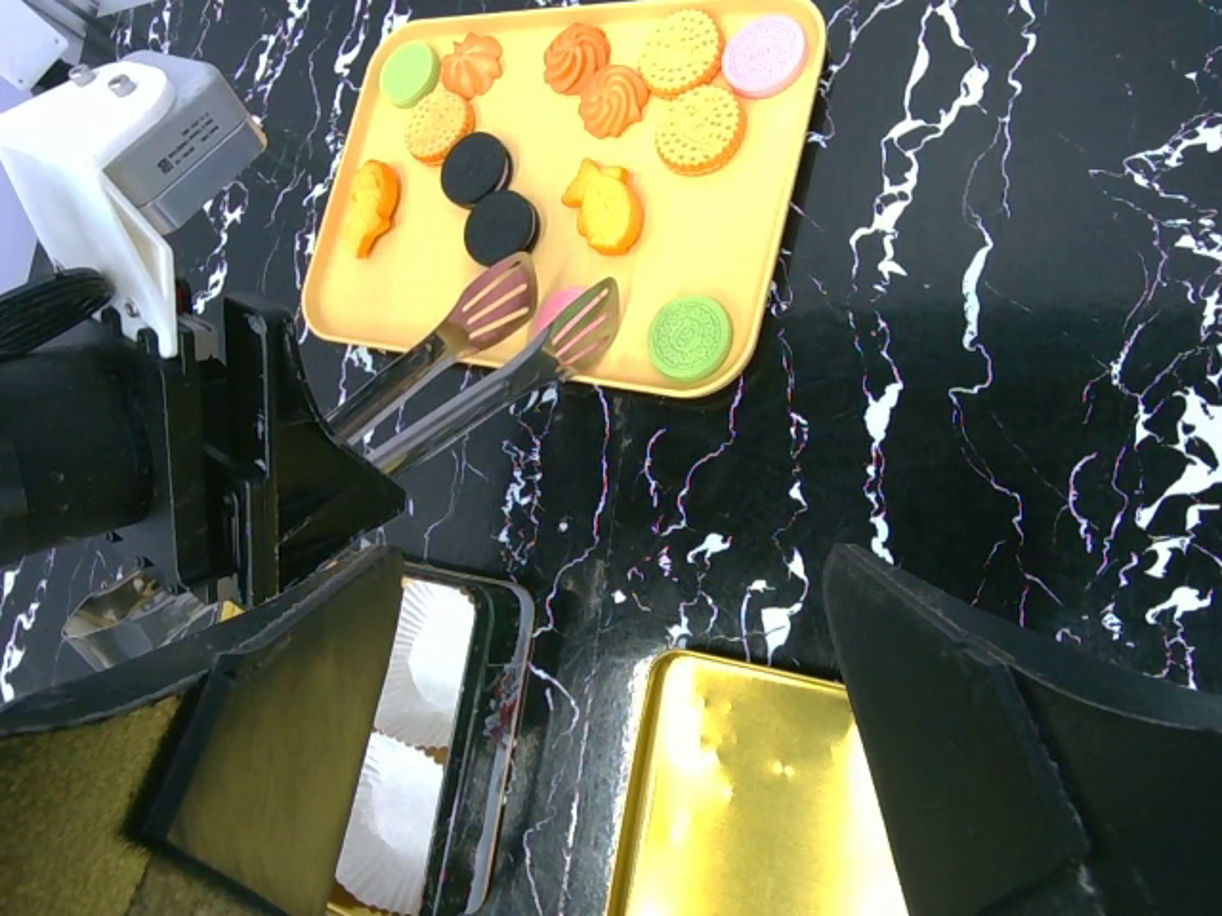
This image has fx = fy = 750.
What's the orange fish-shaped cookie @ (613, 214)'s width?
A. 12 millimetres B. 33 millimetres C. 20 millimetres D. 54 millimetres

B. 33 millimetres

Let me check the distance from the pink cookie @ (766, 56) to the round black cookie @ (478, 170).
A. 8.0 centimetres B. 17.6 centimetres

B. 17.6 centimetres

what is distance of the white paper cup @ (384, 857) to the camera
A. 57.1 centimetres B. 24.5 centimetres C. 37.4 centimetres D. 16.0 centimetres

C. 37.4 centimetres

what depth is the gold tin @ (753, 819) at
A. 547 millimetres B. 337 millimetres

B. 337 millimetres

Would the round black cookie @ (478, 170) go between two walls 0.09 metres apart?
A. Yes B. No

A. Yes

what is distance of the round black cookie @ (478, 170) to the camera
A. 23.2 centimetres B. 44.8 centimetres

B. 44.8 centimetres

